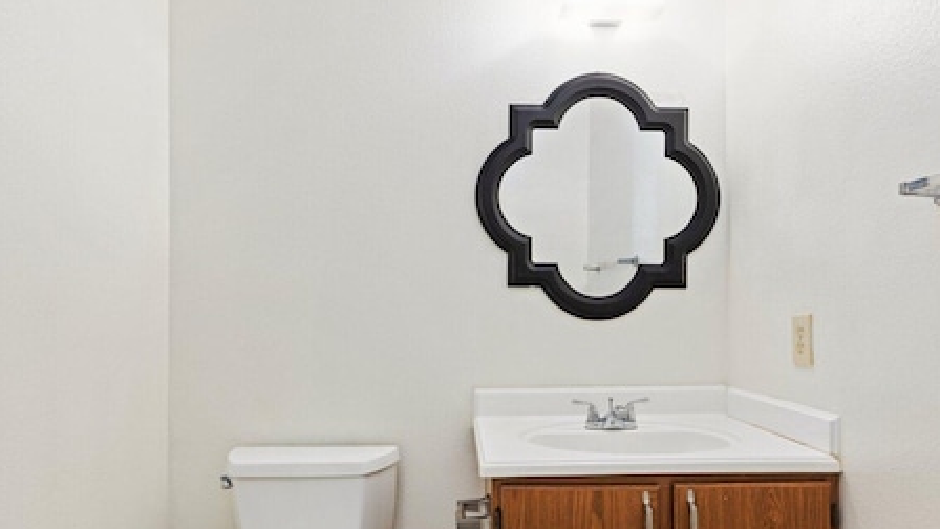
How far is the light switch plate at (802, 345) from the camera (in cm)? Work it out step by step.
Opposite edges: (802, 314), (804, 369)
Actual span ≈ 13.1 cm
Span in the image = √((804 - 802)² + (369 - 314)²) = 55 px
Focal length ≈ 620 px
Distance = focal length · actual span / span in the image = 620 · 13.1 / 55 = 147.7 cm
